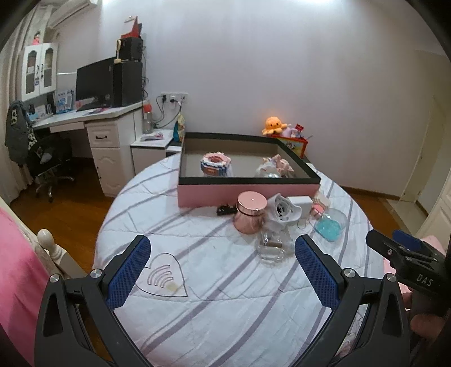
What's your best estimate of how long the rose-gold jar is? In mm, please. Digits only.
67
open gripper how much for the rose-gold jar? In mm, please. Digits only.
39
How far is the rose-gold jar from me, looking through this camera? In mm, please. Digits only.
248
